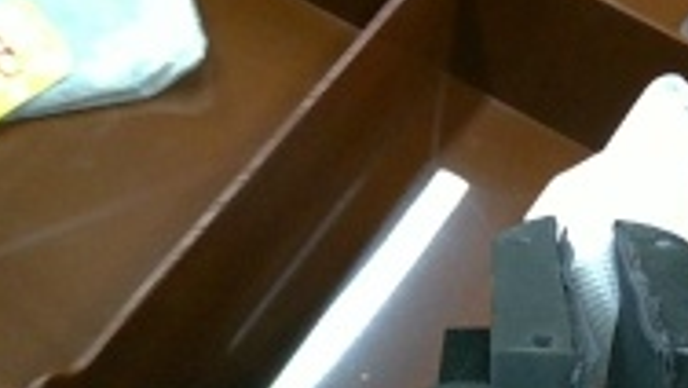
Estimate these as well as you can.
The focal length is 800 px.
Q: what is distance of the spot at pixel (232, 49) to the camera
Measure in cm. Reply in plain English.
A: In camera coordinates, the spot at pixel (232, 49) has a depth of 22.0 cm.
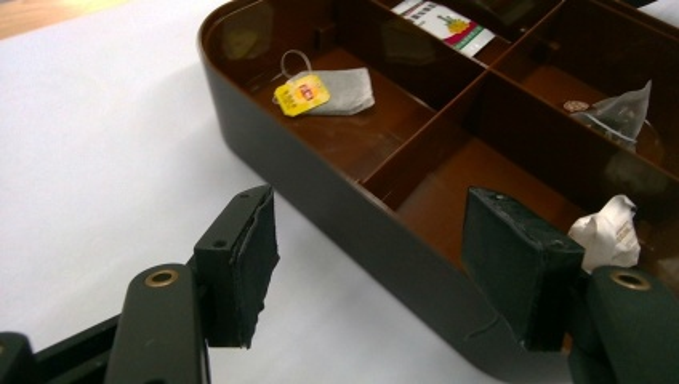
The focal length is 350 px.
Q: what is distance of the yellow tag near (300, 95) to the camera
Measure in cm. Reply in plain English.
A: In camera coordinates, the yellow tag near (300, 95) has a depth of 23.1 cm.
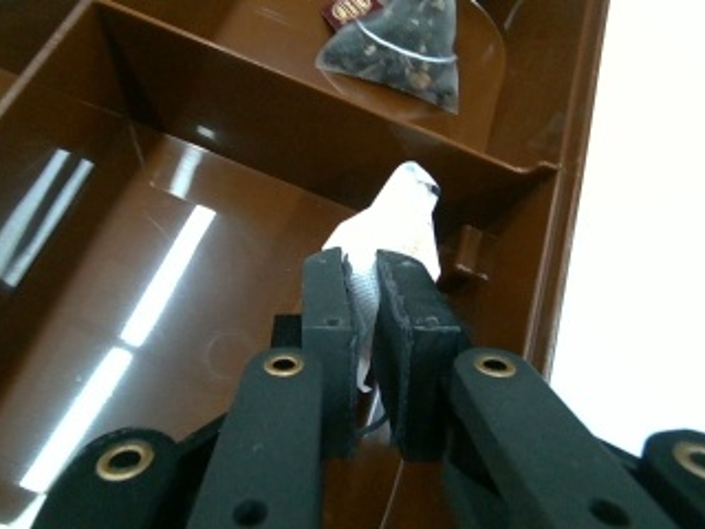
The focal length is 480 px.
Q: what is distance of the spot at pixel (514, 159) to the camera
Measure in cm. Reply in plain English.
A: In camera coordinates, the spot at pixel (514, 159) has a depth of 14.9 cm.
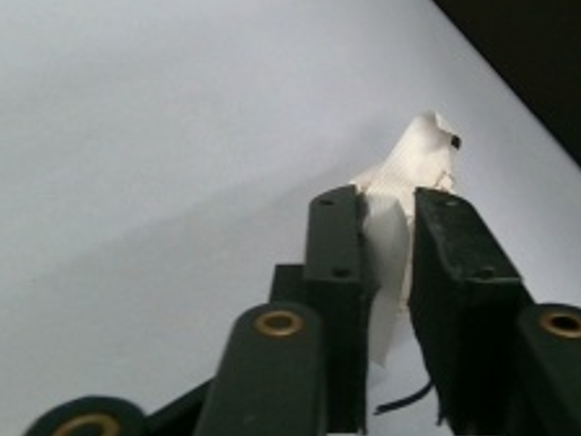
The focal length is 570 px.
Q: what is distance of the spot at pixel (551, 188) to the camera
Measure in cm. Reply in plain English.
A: In camera coordinates, the spot at pixel (551, 188) has a depth of 15.6 cm.
